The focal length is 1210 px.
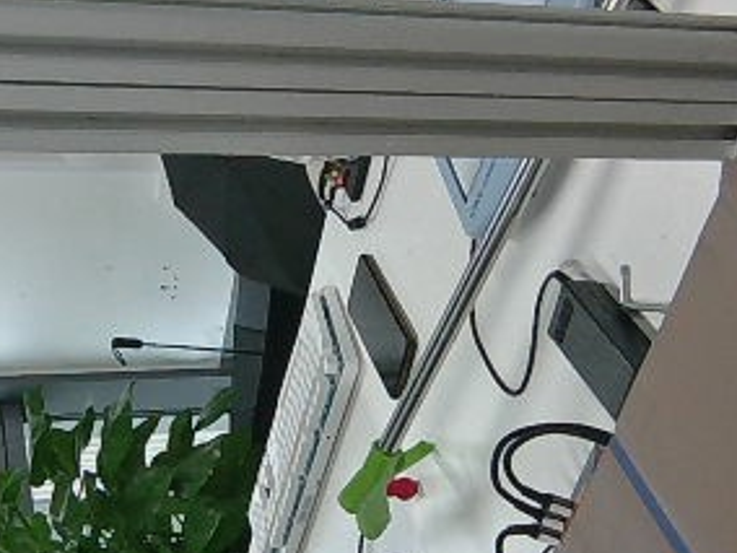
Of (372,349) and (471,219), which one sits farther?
(372,349)

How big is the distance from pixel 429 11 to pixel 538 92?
0.197ft

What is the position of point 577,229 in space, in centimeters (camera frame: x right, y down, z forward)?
(15.0, -3.4, 89.7)

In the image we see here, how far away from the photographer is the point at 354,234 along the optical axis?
1.331 m

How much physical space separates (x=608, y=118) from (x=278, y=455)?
3.393 ft

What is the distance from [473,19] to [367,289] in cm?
77.1

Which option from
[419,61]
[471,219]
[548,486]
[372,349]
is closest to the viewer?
[419,61]

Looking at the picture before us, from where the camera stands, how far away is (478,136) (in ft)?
1.724

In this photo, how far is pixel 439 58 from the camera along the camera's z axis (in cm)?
50.0

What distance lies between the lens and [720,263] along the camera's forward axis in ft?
2.070

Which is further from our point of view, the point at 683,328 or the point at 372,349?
the point at 372,349

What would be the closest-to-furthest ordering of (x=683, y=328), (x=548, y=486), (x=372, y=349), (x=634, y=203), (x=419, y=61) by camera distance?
1. (x=419, y=61)
2. (x=683, y=328)
3. (x=634, y=203)
4. (x=548, y=486)
5. (x=372, y=349)

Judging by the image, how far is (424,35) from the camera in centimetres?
49.2

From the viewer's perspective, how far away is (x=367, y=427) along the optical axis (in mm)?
1297

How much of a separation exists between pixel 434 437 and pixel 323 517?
349 mm

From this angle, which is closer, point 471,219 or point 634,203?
point 634,203

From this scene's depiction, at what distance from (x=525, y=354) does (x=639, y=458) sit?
280 mm

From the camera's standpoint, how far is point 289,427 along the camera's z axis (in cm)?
145.1

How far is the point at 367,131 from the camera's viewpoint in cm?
50.7

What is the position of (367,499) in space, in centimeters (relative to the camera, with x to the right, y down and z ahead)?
(-0.1, 20.0, 108.2)

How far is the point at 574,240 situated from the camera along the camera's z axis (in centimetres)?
90.1

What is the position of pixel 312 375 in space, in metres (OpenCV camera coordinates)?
(-0.063, 0.112, 1.364)

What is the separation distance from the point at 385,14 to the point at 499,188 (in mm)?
460
